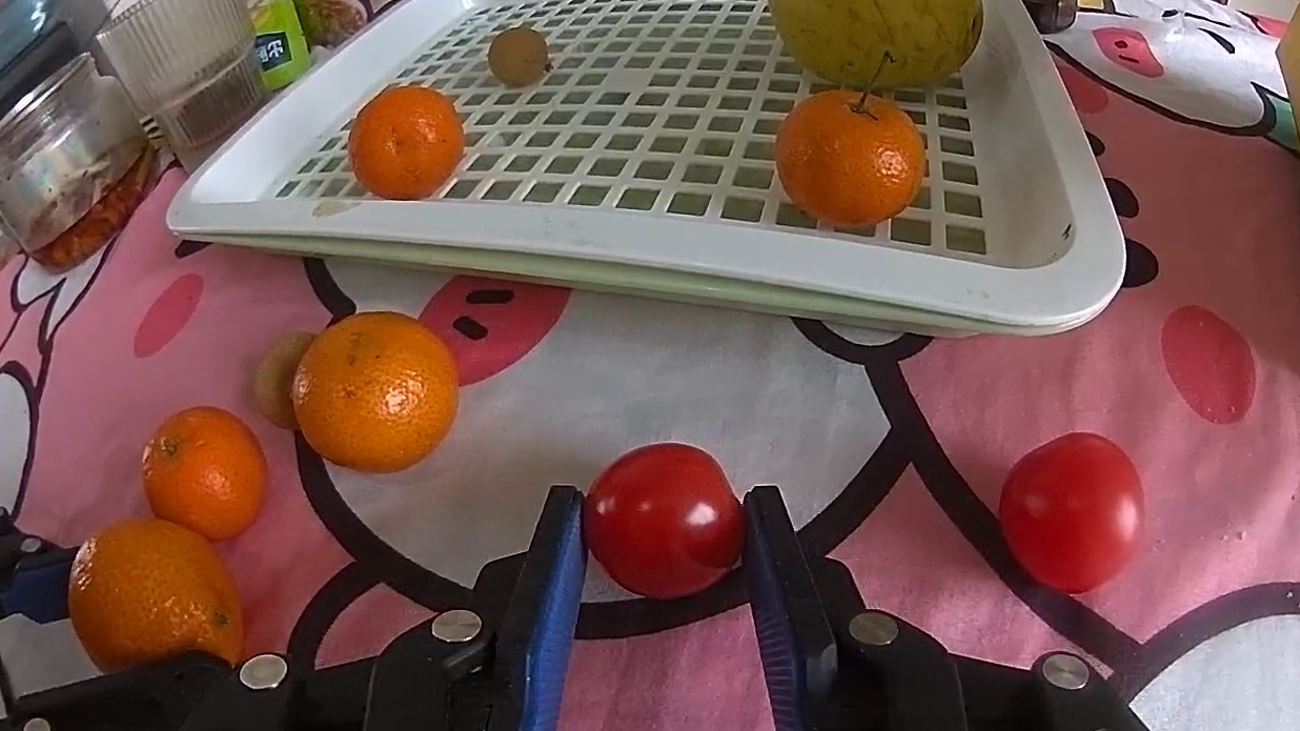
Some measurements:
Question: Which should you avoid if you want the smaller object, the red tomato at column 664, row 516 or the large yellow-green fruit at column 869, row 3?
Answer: The large yellow-green fruit

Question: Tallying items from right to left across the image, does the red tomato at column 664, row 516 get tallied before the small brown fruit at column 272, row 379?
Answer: Yes

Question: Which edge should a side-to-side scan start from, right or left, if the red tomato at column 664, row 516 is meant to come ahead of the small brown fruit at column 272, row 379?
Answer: Right

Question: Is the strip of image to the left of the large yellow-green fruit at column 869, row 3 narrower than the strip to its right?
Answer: No

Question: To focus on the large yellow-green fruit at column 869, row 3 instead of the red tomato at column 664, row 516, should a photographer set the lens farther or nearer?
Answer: Farther

